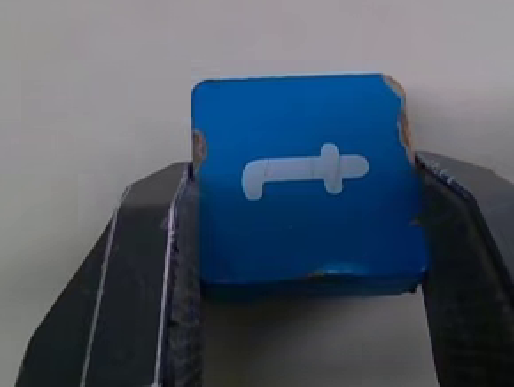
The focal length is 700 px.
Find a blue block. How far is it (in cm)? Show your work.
Pixel: (302, 158)
Edges: (200, 191), (416, 181)
Size in pixels = √((416 - 200)² + (191 - 181)²) = 216 px
Physical size ≈ 2.9 cm
Distance from the camera = focal length · physical size / size in pixels = 700 · 2.9 / 216 = 9.4 cm
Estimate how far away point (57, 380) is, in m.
0.060
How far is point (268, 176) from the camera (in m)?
0.095
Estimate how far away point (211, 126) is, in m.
0.099
